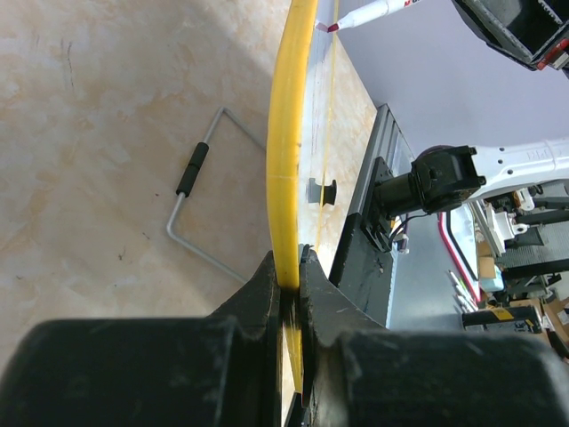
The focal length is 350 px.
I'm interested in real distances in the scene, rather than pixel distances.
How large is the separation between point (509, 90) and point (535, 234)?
2.486 metres

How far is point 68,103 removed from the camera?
0.215 metres

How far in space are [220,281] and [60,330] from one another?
24.6 cm

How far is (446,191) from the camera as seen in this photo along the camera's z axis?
472 millimetres

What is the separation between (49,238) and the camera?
18.7 cm

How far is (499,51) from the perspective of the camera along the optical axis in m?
0.229

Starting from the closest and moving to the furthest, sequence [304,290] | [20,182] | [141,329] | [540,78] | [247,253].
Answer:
[141,329]
[304,290]
[20,182]
[247,253]
[540,78]

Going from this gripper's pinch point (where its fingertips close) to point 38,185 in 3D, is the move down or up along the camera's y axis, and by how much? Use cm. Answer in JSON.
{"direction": "up", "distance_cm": 3.5}

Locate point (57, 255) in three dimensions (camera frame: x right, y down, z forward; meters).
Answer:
(-0.127, 0.023, 0.188)

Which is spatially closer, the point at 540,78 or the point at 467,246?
the point at 540,78

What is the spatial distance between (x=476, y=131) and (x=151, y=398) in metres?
0.878

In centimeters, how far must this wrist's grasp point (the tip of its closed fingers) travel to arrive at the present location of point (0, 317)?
14.1

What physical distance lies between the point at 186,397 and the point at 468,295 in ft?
3.246

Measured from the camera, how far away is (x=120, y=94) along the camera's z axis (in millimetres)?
247

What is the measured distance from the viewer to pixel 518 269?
2.888 metres

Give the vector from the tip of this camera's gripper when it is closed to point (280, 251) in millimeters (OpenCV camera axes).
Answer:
(-3, -10, -59)

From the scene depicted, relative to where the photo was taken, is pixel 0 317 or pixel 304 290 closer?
pixel 304 290

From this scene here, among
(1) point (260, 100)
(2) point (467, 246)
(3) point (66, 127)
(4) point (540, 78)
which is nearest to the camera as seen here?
(3) point (66, 127)

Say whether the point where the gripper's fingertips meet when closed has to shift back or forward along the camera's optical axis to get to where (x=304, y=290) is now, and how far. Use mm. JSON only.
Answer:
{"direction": "back", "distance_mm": 53}

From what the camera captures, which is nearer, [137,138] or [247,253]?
[137,138]

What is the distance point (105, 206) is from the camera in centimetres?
21.7

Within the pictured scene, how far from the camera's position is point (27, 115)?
195 mm

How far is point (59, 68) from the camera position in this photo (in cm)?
21.7

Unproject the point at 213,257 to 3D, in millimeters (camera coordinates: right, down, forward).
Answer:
(-60, 34, 275)

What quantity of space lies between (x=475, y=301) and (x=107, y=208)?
0.949 m

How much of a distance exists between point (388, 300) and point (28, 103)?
0.477m

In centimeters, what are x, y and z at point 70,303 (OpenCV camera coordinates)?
(-11.9, 4.9, 18.7)
